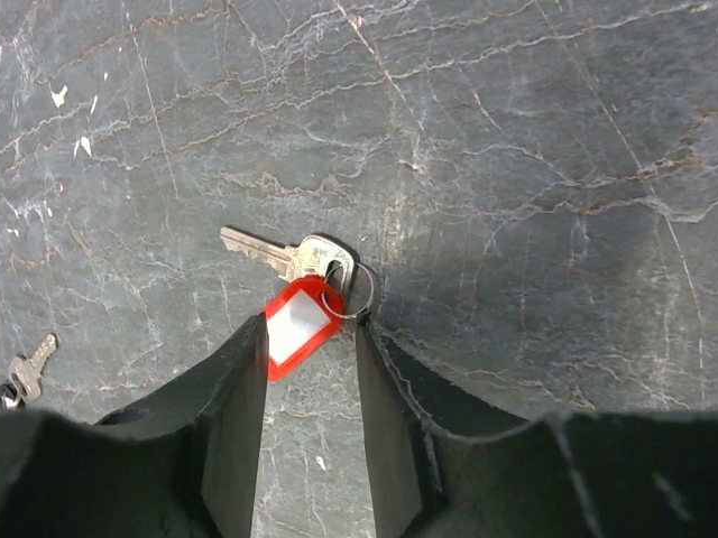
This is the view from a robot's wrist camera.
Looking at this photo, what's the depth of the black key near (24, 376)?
240 mm
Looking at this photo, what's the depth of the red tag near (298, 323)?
155 mm
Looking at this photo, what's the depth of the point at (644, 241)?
120 mm
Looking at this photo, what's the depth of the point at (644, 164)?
117 mm
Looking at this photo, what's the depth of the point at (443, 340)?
144 mm
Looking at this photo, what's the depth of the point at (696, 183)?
114 mm
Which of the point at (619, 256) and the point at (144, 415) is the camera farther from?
the point at (619, 256)
